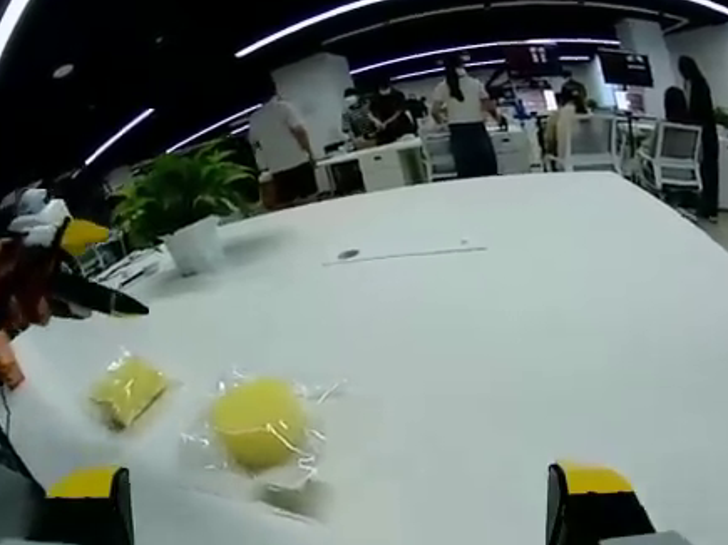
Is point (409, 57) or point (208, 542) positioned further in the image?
point (409, 57)

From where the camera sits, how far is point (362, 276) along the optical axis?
0.546m

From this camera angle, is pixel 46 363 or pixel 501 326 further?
pixel 46 363

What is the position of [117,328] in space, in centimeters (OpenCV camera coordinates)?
(-55.1, 11.1, 64.6)

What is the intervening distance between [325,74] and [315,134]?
3.480 feet

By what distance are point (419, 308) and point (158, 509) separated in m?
0.353

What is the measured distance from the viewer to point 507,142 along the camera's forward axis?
2.718 meters

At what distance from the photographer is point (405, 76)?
17.769ft

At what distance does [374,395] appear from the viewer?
298mm

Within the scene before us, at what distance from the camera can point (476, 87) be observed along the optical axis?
94.69 inches

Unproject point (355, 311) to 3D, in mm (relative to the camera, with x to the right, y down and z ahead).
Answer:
(-11, 50, 450)

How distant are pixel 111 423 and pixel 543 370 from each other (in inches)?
19.36

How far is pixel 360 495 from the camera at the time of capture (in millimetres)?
204

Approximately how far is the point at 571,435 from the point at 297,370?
0.897ft

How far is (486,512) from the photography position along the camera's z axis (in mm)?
170

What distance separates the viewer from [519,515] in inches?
6.28

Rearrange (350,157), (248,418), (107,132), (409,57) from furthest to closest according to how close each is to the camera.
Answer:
(409,57) > (107,132) > (350,157) > (248,418)

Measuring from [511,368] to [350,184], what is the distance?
381.7 cm

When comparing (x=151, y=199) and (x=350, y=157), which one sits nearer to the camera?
(x=151, y=199)

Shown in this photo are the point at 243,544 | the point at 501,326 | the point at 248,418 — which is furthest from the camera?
the point at 501,326

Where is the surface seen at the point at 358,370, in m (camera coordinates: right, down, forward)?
(-0.004, 0.095, 0.335)

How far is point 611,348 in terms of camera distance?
26.5 cm

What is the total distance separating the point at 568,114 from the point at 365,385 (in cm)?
250.4
